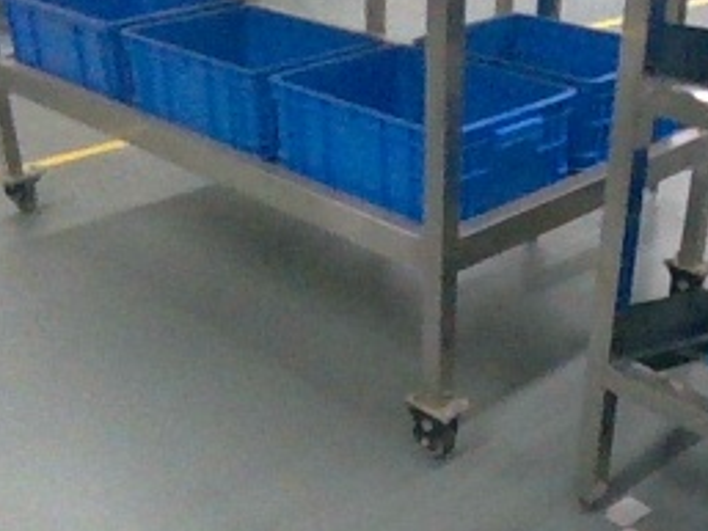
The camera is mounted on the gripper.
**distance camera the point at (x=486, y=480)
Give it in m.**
1.752 metres.

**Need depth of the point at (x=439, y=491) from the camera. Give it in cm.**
173.3 centimetres.

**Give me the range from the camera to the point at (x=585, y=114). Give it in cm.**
188.2 centimetres.

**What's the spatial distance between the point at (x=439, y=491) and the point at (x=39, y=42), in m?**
1.391 metres.

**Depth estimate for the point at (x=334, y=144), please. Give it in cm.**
185.5 centimetres.

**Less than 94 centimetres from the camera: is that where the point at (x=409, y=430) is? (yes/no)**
No.

